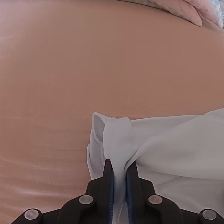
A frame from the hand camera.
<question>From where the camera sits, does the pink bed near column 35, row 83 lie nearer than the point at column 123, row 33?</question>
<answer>yes</answer>
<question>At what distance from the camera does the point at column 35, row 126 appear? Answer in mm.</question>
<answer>The camera is 237 millimetres from the point at column 35, row 126.</answer>
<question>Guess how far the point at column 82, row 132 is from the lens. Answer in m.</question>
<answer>That's 0.25 metres.</answer>
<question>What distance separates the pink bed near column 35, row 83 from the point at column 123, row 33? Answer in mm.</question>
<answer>Best guess: 262 millimetres.</answer>
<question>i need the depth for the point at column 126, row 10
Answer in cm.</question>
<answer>The depth is 53 centimetres.</answer>
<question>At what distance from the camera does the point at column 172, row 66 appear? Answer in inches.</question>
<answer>I'd estimate 15 inches.</answer>
